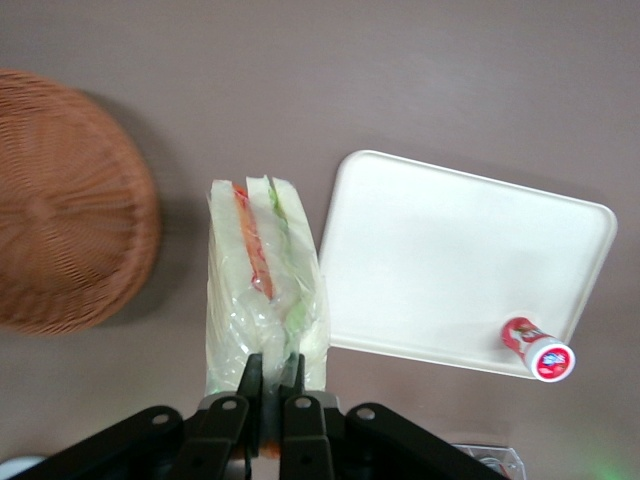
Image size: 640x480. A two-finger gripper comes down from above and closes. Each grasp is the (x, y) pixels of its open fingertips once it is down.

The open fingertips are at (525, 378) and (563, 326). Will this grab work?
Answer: Yes

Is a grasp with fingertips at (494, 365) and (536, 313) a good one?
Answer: No

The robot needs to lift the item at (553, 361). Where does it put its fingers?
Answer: [[518, 371], [560, 331]]

